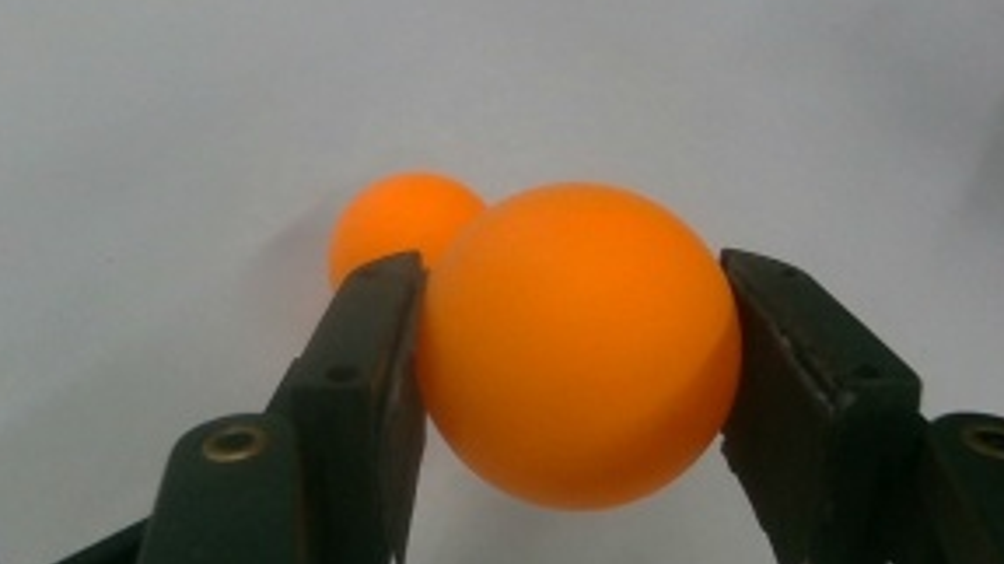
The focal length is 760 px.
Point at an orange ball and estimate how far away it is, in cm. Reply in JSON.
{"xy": [411, 208], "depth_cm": 15.8}
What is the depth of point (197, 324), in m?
0.174
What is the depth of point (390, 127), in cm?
22.0
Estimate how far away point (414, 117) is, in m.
0.224
